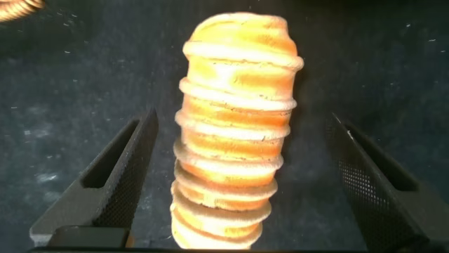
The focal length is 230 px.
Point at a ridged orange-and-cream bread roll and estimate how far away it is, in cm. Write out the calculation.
Position in the image: (233, 117)
Endpoints: (181, 126), (284, 138)
Size in the image = √((284 - 181)² + (138 - 126)²) = 104 px
Actual size ≈ 5.4 cm
Depth = focal length × actual size / size in the image = 230 × 5.4 / 104 = 11.9 cm
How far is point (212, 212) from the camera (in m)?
0.118
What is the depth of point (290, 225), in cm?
16.4
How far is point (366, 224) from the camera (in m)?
0.088
